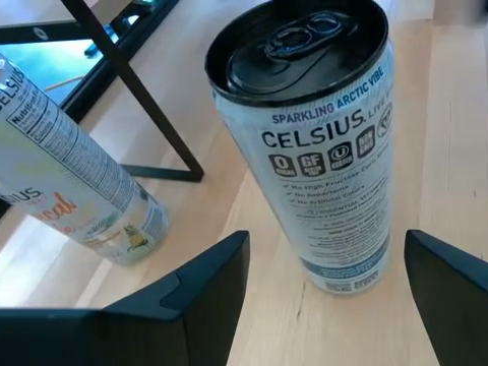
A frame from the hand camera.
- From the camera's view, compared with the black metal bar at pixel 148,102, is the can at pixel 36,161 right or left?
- left
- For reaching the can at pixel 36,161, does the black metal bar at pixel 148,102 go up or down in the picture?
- down
